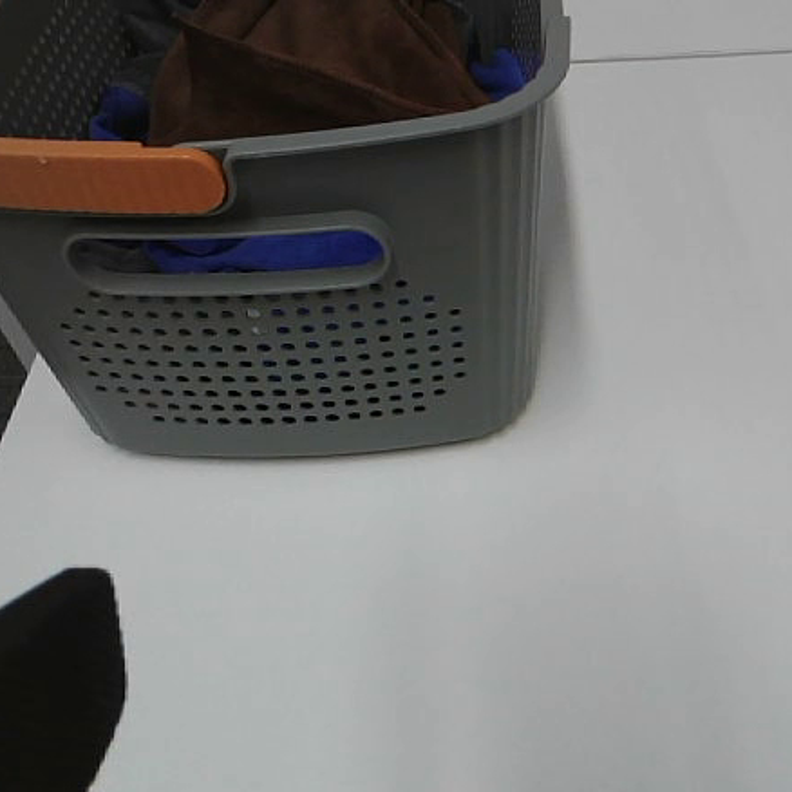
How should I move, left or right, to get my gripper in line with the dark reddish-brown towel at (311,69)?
left
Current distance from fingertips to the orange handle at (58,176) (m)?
0.252
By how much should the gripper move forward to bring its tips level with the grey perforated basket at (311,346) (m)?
0.264
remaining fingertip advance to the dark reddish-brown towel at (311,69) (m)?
0.363
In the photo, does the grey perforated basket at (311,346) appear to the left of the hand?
yes
